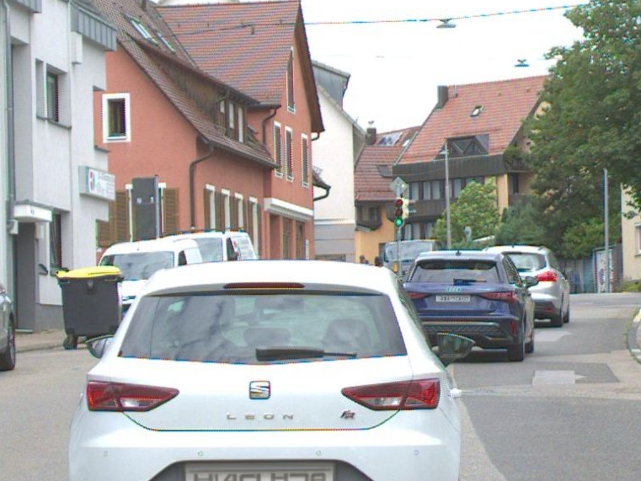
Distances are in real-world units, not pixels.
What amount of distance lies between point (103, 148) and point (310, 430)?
170ft

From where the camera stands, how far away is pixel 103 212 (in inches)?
2489

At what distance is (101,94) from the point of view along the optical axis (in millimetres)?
63438

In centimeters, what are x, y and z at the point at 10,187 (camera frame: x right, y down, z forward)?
(-604, -103, 5636)

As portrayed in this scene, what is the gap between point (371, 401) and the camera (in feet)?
39.2

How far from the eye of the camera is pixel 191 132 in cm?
7836

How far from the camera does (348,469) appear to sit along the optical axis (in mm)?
11868

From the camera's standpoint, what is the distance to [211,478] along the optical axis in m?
11.9

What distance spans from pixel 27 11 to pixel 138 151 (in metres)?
21.6

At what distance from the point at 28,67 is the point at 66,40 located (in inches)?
137

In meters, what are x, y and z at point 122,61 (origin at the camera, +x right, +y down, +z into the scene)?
(-4.52, -4.05, 66.26)

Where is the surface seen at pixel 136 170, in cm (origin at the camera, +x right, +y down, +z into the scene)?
(-498, -189, 7864)

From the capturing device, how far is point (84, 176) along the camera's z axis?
203ft

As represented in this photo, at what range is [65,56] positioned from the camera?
6048cm

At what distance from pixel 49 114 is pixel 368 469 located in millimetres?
48143

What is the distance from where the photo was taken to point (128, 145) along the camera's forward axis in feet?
258
